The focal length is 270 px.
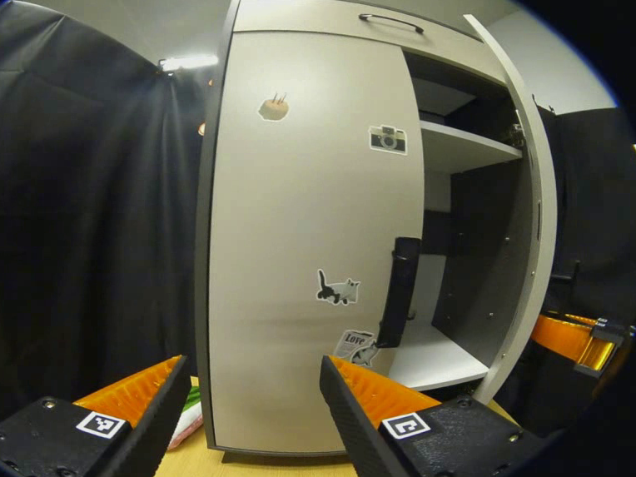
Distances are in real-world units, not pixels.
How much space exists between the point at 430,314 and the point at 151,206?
906 mm

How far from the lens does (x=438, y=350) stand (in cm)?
49.4

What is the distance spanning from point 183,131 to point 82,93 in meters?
0.431

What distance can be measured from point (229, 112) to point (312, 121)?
0.092 m

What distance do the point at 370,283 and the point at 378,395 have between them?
0.643ft

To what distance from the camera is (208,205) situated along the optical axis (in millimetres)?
253

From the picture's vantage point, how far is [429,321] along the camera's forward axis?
633mm

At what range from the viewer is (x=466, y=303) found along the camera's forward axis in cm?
50.9

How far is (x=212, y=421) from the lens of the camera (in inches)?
11.45

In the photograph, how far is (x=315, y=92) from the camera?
10.36 inches

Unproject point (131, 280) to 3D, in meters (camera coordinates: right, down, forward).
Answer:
(-0.555, 0.149, 0.651)

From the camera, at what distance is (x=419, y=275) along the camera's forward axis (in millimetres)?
614

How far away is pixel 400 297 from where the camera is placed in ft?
0.871

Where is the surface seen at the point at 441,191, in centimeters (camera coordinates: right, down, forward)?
(30.7, -12.6, 59.4)

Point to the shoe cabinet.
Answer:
[307, 15]

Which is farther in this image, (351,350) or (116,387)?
(351,350)

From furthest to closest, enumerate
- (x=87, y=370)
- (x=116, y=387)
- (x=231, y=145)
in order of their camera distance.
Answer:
(x=87, y=370) → (x=231, y=145) → (x=116, y=387)

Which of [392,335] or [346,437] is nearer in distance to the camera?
[346,437]
